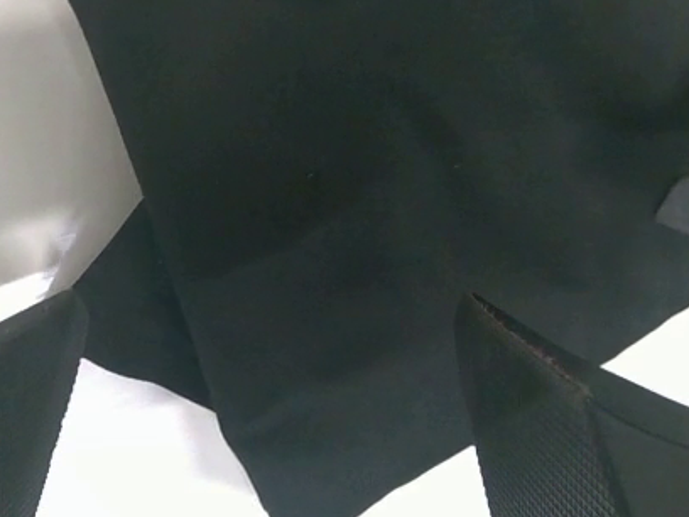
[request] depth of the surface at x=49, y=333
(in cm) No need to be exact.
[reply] 13 centimetres
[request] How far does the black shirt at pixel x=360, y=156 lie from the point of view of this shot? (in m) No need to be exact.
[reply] 0.17 metres
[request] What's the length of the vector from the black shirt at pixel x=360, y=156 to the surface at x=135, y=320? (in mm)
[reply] 71 millimetres
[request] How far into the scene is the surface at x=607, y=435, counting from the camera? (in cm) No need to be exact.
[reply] 8 centimetres
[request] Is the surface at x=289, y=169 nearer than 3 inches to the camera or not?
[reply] no
